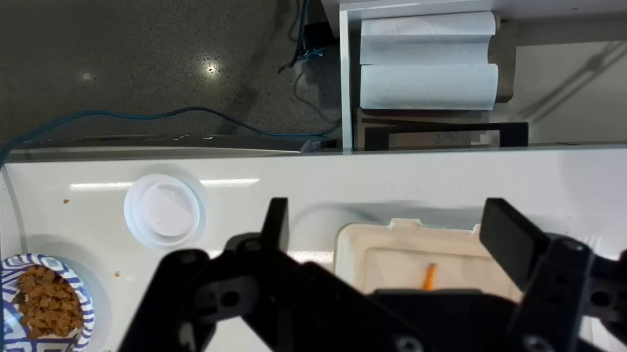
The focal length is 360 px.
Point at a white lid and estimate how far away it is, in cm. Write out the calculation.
Position in the image: (164, 215)
Endpoints: (125, 220), (200, 200)
Size in the image = √((200 − 125)² + (220 − 200)²) = 78 px
Physical size ≈ 9.6 cm
Depth = focal length × physical size ÷ size in the image = 360 × 9.6 ÷ 78 = 44.3 cm
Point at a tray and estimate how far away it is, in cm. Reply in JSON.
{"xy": [386, 269], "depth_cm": 41.3}
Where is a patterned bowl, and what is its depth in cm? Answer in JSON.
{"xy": [48, 298], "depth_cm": 47.0}
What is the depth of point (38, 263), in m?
0.442
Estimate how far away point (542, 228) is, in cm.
38.7
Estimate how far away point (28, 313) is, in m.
0.479
